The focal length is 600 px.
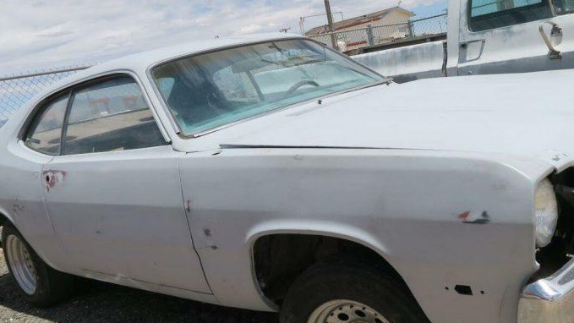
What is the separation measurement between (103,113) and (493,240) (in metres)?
2.42

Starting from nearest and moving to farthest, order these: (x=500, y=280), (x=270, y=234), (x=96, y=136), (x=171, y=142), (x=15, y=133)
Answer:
1. (x=500, y=280)
2. (x=270, y=234)
3. (x=171, y=142)
4. (x=96, y=136)
5. (x=15, y=133)

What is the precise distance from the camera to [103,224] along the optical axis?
3132 mm

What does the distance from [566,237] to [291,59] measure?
1964mm

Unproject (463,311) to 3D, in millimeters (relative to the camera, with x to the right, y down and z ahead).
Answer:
(581, 493, 1920)

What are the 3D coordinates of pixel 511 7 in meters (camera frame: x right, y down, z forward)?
(1.90, -1.30, 5.01)

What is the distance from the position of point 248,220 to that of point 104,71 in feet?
5.05

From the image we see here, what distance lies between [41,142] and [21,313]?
147 cm

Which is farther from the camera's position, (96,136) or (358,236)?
(96,136)

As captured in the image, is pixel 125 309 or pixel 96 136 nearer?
pixel 96 136

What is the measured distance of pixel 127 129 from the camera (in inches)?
125

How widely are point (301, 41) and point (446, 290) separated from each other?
2.24 meters

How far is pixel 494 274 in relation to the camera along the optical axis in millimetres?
1818

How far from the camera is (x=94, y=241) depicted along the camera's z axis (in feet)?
10.7

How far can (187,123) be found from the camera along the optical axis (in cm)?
290

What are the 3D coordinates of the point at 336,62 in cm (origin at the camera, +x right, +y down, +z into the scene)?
(31, -61, 374)

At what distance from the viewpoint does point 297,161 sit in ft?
7.35

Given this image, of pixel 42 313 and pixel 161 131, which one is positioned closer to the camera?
pixel 161 131

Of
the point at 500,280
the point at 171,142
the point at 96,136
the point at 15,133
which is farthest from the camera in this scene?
the point at 15,133

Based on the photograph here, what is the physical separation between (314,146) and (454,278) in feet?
2.33

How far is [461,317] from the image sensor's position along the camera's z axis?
6.34 ft

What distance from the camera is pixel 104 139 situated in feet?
11.0

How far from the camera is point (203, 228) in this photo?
2595 mm
